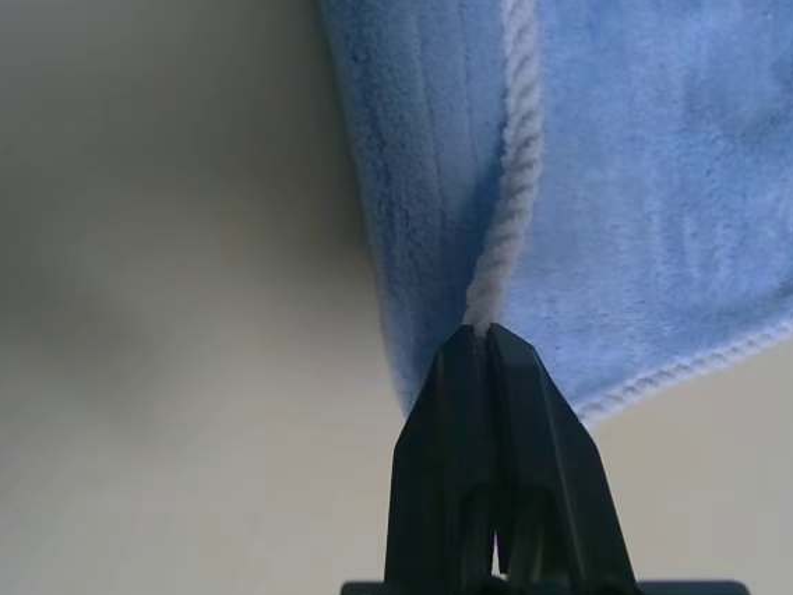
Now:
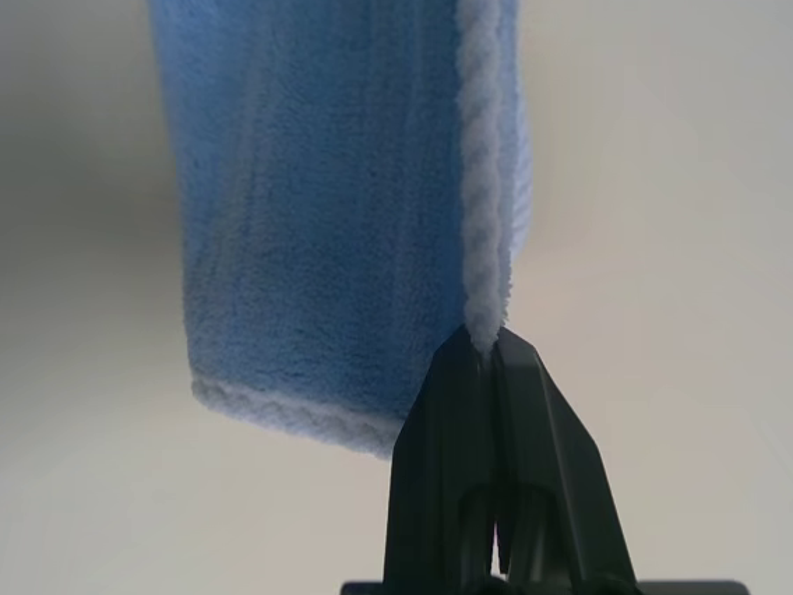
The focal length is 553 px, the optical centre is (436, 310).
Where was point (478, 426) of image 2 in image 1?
on the gripper
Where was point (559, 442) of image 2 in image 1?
on the gripper
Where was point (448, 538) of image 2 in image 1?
on the gripper
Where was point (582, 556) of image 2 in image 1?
on the gripper
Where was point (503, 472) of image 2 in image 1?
on the gripper
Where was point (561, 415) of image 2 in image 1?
on the gripper
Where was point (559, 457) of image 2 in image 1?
on the gripper
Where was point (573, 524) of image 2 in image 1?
on the gripper
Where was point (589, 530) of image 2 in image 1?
on the gripper
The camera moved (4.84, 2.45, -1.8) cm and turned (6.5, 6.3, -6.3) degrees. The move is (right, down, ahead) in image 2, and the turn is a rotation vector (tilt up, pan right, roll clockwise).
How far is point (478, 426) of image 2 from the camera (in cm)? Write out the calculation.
Match in image 1: it moves with the camera, so can't triangulate
Depth ≈ 8.6 cm
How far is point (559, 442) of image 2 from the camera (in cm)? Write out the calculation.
Match in image 1: it moves with the camera, so can't triangulate
Depth ≈ 8.3 cm
